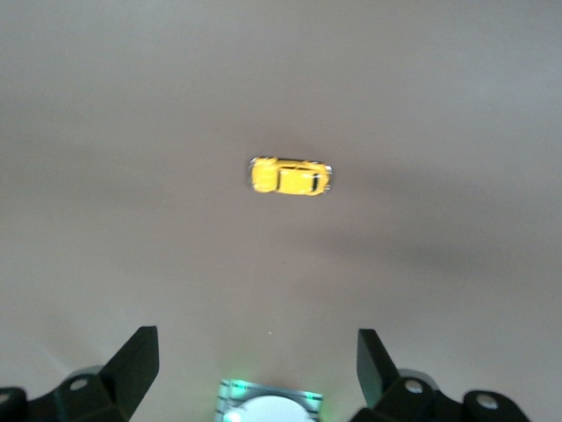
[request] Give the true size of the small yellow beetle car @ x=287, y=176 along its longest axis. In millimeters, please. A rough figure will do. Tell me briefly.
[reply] Looks like 110 mm.
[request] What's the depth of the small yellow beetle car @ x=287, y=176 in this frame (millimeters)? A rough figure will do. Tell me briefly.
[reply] The depth is 452 mm.
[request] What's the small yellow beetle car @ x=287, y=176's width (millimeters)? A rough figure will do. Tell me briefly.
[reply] About 49 mm across.
